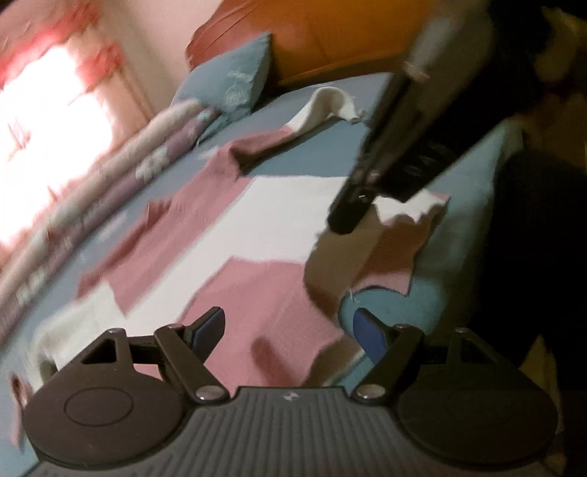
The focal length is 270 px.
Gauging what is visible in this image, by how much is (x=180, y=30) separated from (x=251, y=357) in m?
2.17

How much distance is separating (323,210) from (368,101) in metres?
0.41

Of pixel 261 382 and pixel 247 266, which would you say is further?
pixel 247 266

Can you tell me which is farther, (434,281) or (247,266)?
(247,266)

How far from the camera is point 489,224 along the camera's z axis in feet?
0.61

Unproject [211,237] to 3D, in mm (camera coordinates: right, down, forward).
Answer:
(-102, -14, 347)

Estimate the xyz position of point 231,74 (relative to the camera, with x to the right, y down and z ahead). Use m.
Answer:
(-0.242, -0.723, 0.958)

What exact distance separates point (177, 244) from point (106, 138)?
2.34m

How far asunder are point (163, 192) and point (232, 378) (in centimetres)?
68.1

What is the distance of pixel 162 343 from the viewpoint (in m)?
0.08

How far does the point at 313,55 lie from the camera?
863mm

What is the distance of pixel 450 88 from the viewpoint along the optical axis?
0.05 meters

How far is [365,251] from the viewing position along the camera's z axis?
204 mm

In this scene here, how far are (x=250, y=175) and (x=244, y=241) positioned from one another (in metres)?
0.18

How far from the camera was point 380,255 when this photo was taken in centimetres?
20.0

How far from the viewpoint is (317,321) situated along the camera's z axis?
0.583 feet

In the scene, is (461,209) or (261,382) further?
(461,209)

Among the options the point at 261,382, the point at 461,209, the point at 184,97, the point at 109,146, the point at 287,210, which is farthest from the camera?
the point at 109,146

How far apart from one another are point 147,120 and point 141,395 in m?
2.68

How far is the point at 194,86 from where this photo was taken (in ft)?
3.52

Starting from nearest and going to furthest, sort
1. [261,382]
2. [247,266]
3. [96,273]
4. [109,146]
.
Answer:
[261,382]
[247,266]
[96,273]
[109,146]

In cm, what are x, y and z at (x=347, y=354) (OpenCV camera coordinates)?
(3.5, 6.4, 15.5)

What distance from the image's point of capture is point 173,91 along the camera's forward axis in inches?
83.24
